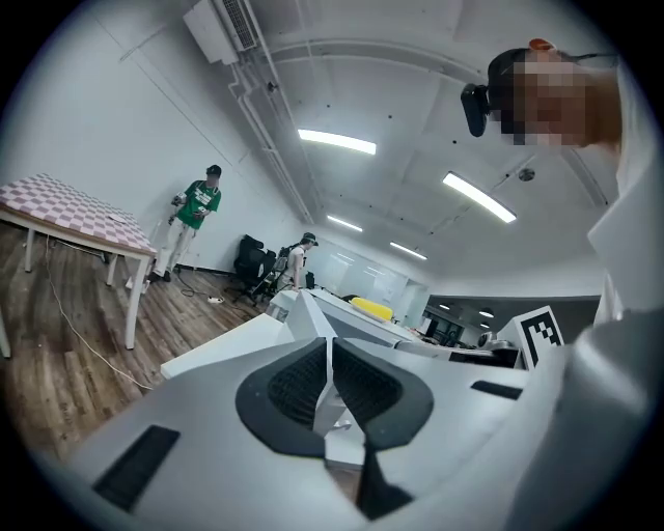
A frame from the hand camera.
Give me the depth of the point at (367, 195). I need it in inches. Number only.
169.5
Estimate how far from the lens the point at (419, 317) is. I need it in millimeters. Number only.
4693
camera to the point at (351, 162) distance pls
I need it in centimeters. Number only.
330.3
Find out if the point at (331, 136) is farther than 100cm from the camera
Yes
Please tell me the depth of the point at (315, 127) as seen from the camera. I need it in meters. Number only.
2.641
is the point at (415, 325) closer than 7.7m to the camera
Yes
